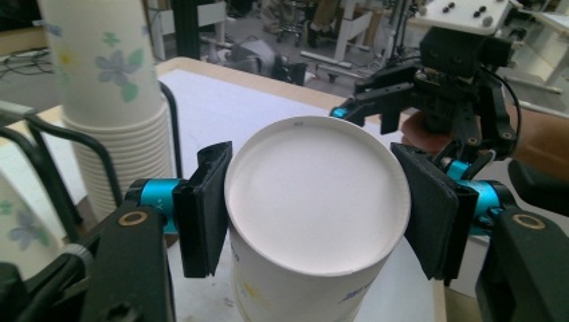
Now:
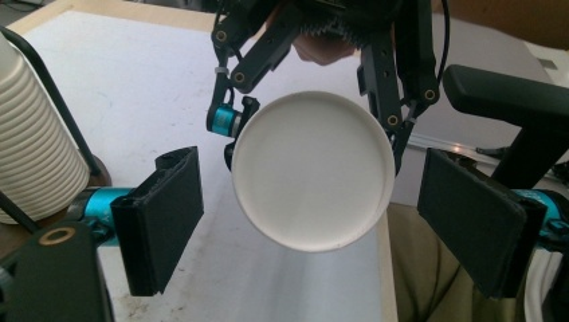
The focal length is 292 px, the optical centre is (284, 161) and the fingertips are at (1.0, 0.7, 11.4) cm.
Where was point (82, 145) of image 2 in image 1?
[179, 175]
